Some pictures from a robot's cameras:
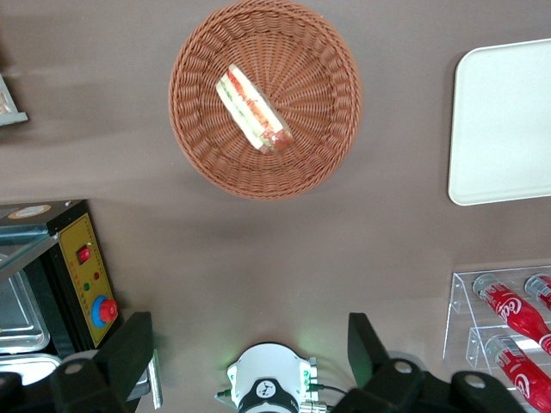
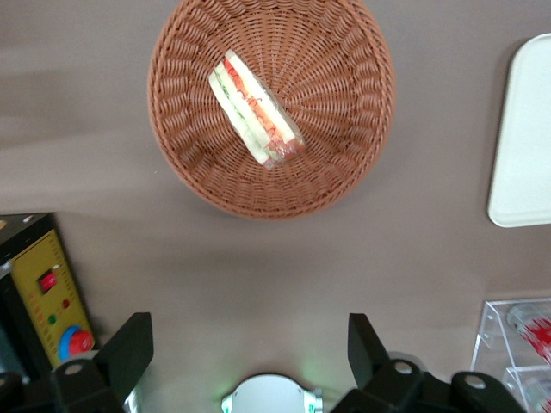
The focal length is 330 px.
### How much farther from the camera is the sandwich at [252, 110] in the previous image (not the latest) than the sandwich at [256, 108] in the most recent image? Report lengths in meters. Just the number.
0.108

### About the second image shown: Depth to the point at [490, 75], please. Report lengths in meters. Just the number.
0.436

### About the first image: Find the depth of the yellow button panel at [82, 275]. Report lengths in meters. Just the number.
0.578

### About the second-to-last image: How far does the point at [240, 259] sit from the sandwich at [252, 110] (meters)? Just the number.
0.311

